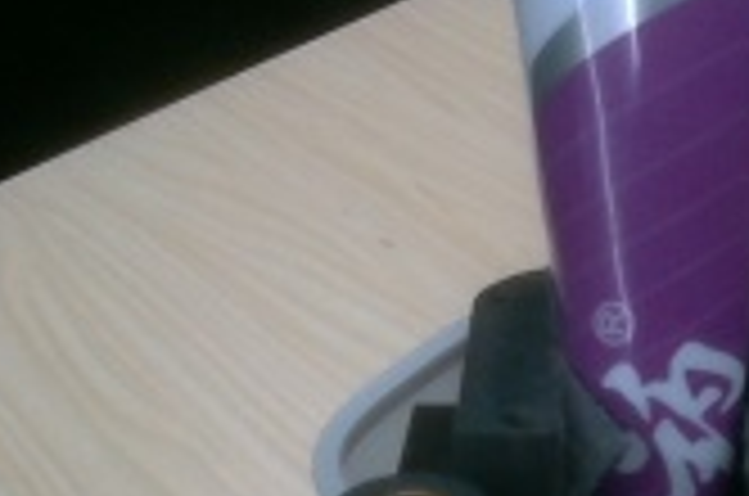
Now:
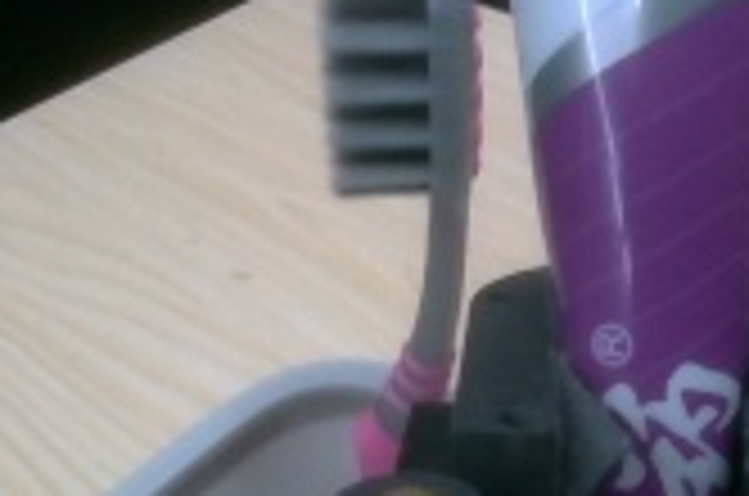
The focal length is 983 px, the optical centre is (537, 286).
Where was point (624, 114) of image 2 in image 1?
moved
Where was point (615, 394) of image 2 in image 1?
moved
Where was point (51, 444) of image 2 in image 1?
[243, 361]
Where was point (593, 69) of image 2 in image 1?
moved
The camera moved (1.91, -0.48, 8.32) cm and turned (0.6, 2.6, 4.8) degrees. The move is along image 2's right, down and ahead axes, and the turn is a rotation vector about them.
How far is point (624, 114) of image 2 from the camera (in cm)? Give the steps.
In image 1: it moved, so can't triangulate
Depth ≈ 8.1 cm
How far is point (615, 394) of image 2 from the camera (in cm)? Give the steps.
In image 1: it moved, so can't triangulate
Depth ≈ 8.2 cm
